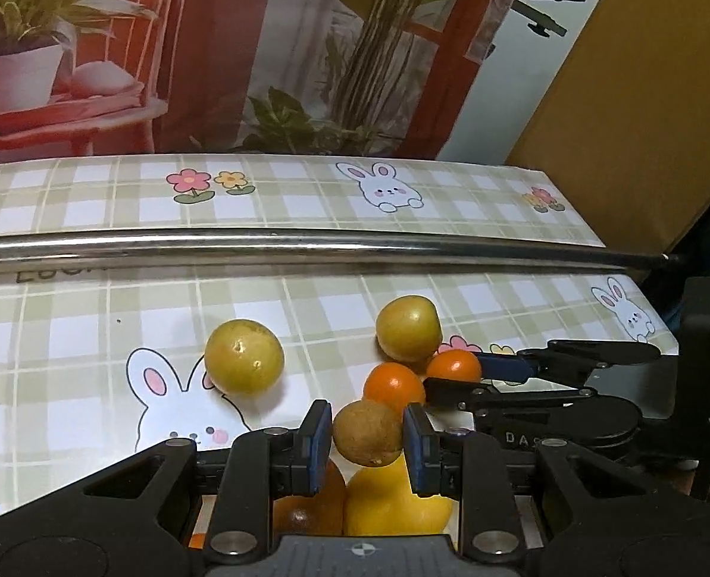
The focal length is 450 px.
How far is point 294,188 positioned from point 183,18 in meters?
0.31

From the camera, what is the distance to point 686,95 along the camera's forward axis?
0.47 metres

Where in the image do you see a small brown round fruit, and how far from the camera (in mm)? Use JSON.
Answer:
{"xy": [367, 433], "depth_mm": 138}

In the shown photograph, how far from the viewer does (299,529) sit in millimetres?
161

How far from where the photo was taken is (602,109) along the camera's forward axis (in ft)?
1.89

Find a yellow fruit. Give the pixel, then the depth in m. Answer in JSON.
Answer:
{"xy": [396, 504], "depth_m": 0.181}

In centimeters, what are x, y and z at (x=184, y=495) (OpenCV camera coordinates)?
(-3.4, 4.1, 7.8)

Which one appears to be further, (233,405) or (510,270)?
(510,270)

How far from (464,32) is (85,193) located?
64.1cm

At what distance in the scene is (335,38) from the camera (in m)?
0.59

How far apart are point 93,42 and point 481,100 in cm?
93.9

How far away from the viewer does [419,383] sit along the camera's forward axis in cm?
26.9

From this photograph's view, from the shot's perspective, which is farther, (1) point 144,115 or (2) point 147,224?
(1) point 144,115

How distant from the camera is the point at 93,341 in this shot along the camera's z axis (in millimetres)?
252

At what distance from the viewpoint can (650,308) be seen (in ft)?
1.62

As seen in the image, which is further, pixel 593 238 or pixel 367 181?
pixel 593 238

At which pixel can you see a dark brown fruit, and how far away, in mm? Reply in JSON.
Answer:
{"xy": [307, 513], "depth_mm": 167}

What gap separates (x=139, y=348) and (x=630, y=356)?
1.016 ft

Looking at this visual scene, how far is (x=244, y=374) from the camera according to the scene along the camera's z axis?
238 mm

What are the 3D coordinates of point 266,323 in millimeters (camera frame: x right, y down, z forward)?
(-61, 24, 305)
